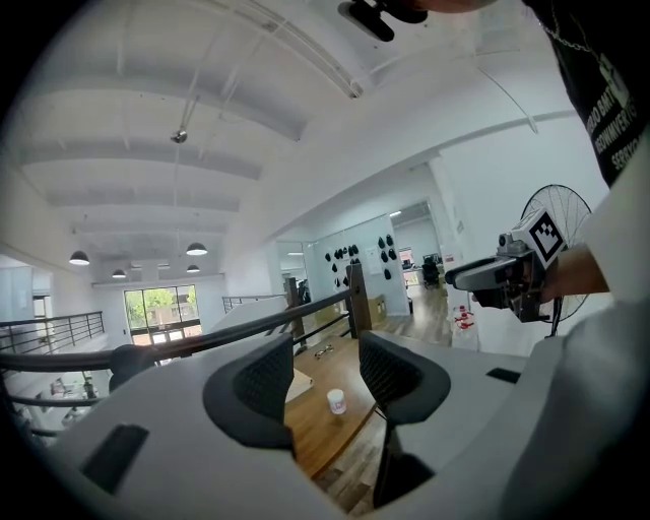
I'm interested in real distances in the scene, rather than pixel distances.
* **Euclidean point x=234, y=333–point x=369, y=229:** 3.47 m.
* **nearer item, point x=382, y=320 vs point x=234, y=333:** Point x=234, y=333.
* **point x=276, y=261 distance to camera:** 3.68 m.
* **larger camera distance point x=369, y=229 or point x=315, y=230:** Point x=315, y=230.
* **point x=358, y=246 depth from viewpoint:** 3.82 m.
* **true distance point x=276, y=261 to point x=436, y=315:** 3.74 m.
